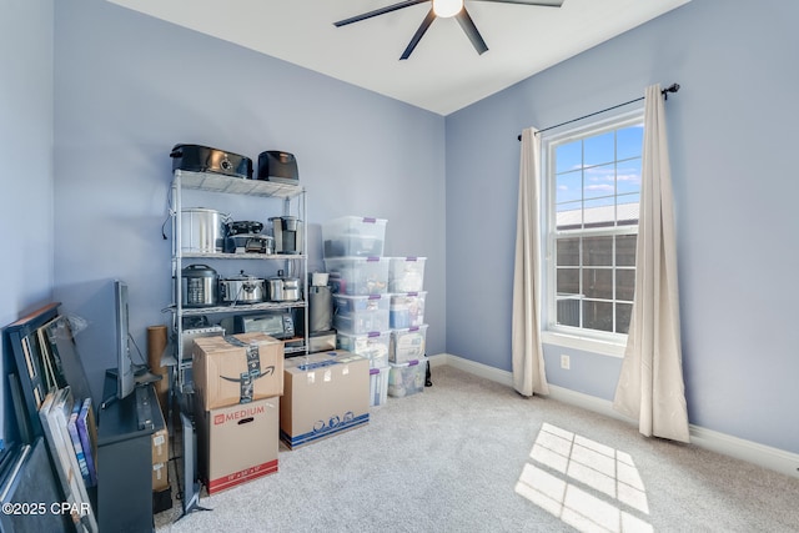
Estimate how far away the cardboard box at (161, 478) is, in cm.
170.8
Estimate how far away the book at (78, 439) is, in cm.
158.5
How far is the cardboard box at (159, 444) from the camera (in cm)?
169.2
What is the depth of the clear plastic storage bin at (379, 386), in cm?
301.6
